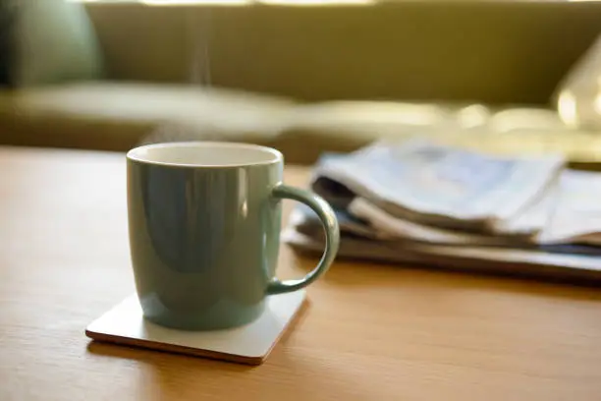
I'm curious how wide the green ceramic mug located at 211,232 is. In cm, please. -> 9.8 cm
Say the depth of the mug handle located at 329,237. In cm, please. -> 58.7 cm
